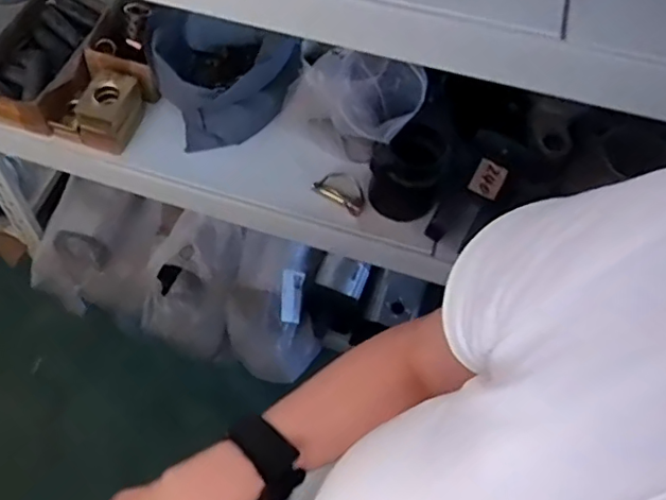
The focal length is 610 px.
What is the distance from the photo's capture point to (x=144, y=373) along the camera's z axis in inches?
56.79

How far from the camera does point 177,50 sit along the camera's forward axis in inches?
34.76

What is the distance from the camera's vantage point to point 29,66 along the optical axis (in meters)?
0.805

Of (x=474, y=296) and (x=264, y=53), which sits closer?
(x=474, y=296)

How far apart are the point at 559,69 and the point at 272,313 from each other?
61.3 cm

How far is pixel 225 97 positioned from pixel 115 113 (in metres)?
0.152

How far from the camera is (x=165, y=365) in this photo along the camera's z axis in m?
1.396

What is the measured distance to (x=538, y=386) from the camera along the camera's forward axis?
0.208 m

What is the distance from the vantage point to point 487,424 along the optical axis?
222mm

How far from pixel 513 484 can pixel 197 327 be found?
36.14 inches

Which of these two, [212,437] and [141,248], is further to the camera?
[212,437]

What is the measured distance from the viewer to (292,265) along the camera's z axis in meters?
1.051

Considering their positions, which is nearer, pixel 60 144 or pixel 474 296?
pixel 474 296

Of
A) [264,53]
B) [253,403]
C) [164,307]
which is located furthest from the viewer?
[253,403]

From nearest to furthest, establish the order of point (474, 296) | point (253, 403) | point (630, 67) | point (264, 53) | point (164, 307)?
point (474, 296)
point (630, 67)
point (264, 53)
point (164, 307)
point (253, 403)

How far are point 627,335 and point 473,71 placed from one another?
1.327ft

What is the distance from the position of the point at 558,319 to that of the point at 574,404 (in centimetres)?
2.7

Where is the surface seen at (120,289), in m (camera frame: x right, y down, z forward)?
(-0.419, 0.077, 1.144)

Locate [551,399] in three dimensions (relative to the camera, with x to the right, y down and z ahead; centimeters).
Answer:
(6.6, 4.7, 20.3)

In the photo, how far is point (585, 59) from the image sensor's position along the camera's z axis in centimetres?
52.1

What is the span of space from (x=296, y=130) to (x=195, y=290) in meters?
0.333

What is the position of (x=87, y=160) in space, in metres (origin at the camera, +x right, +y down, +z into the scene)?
(-0.364, -0.132, 0.858)

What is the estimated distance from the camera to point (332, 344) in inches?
44.97
